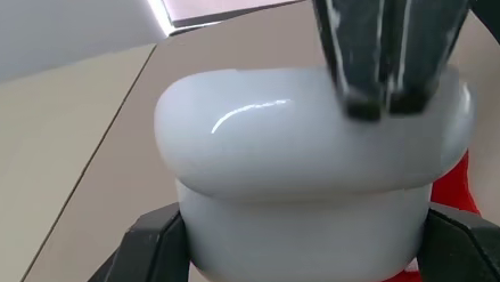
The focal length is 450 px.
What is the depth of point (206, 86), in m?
0.073
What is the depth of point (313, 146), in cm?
6.7
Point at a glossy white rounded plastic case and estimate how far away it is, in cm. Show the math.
Location: (300, 196)
Edges: (178, 182), (440, 176)
Size in pixels = sqrt((440 - 178)^2 + (182 - 176)^2) = 262 px
True size ≈ 4.3 cm
Distance from the camera = focal length * true size / size in pixels = 450 * 4.3 / 262 = 7.4 cm
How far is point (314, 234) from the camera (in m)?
0.087
